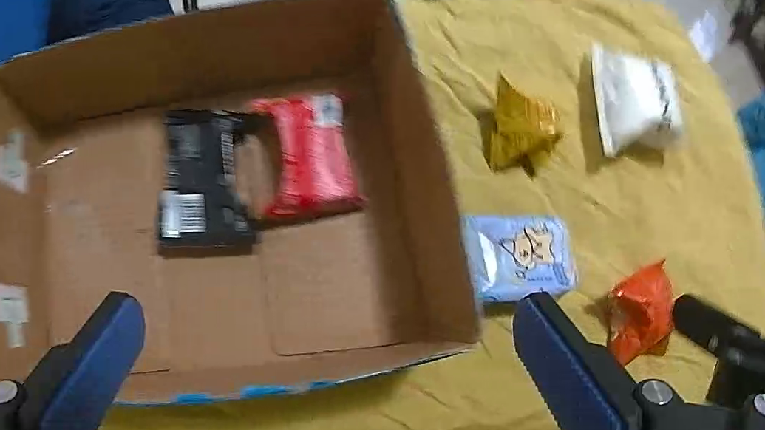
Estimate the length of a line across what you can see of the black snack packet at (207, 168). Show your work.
True span ≈ 11.8 cm
Endpoints: (207, 111), (207, 249)
Span in pixels = 249 − 111 = 138 px
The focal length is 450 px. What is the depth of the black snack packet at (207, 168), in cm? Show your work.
Depth = focal length × true span / span in pixels = 450 × 11.8 / 138 = 38.5 cm
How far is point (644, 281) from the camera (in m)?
0.321
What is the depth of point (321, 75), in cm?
40.7
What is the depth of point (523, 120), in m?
0.378
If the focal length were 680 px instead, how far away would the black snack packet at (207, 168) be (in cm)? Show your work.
Depth = focal length × true span / span in pixels = 680 × 11.8 / 138 = 58.1 cm
